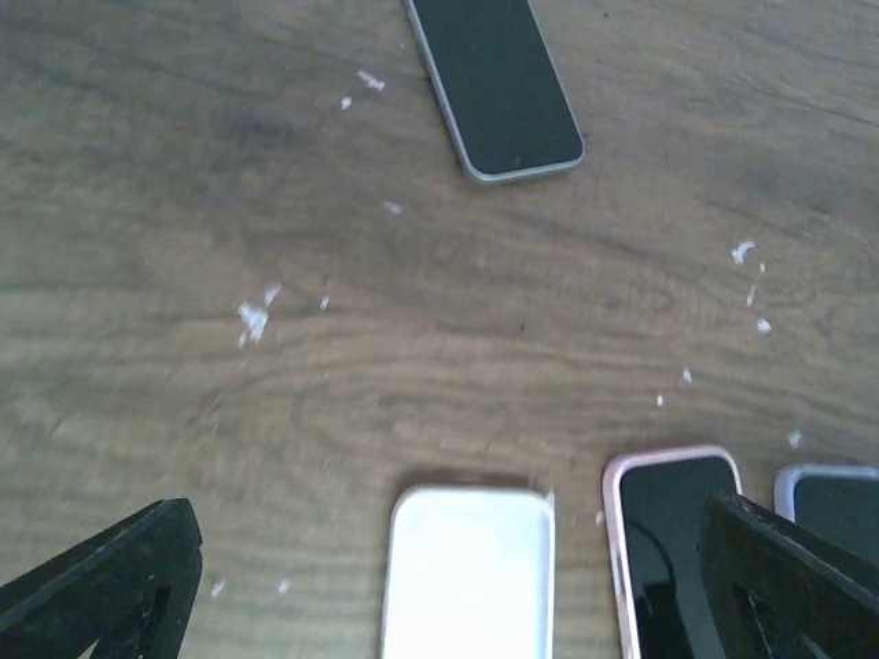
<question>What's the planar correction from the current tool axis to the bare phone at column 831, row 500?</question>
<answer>210 mm right, 133 mm down</answer>
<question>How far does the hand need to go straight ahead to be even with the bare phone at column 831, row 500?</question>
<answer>153 mm</answer>
